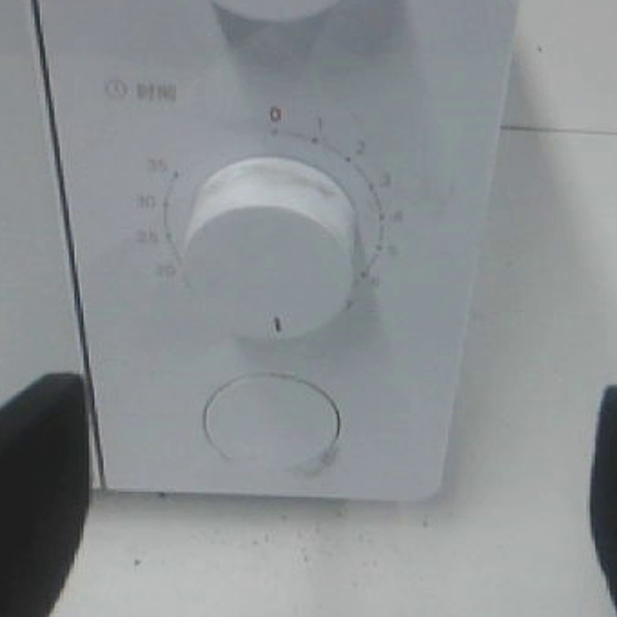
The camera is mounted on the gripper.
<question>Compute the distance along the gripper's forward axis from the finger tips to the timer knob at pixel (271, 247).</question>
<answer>6.9cm ahead.</answer>
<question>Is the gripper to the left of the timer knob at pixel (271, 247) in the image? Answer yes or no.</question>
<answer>no</answer>
